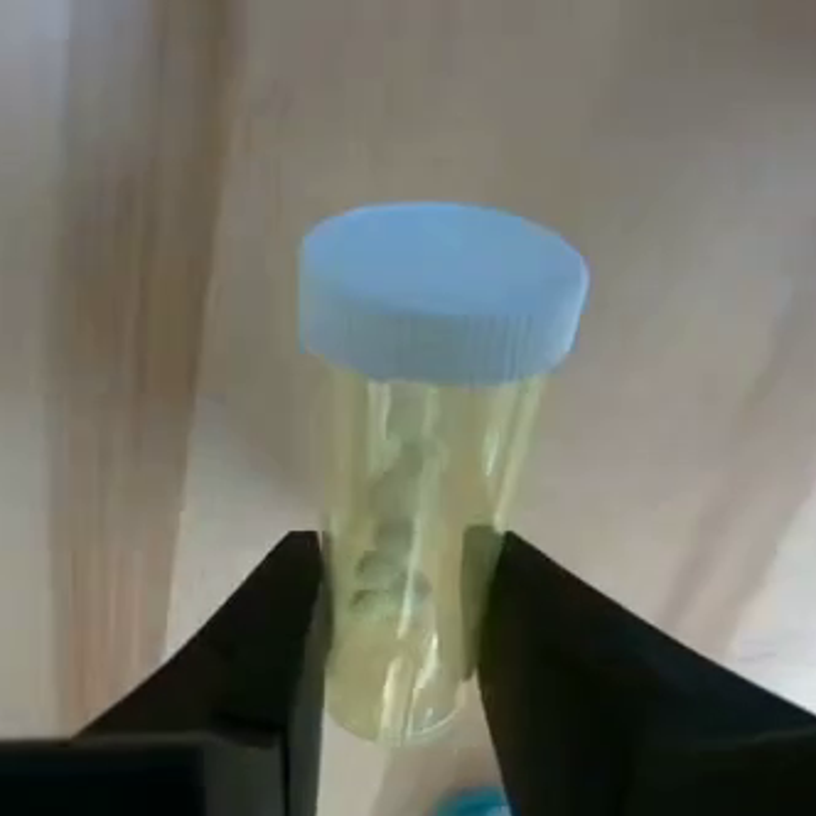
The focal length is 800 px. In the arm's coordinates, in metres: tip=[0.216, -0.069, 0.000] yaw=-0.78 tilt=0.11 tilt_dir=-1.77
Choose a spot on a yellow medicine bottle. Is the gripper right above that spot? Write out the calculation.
Yellow medicine bottle: at (419, 468)
Going straight down, the gripper lands at: (418, 571)
Gap right in the picture ≈ -0.002 m
Gap up in the picture ≈ 0.021 m
Picture right, in the arm's axes = (cos(yaw), sin(yaw)) = (cos(-0.78), sin(-0.78)) = (0.711, -0.703)
Picture up, in the arm's axes = (-sin(yaw), cos(yaw)) = (0.703, 0.711)
Move = gap right * picture right + gap up * picture up = -0.002 * (0.711, -0.703) + 0.021 * (0.703, 0.711) = (0.013, 0.016) m
Goal = tip + move = (0.216, -0.069) + (0.013, 0.016) = (0.229, -0.053) m
Length of the move = sqrt(0.013^2 + 0.016^2) = 0.021 m
Lined up (within 0.02 m)? 0.021 >= 0.02, so no
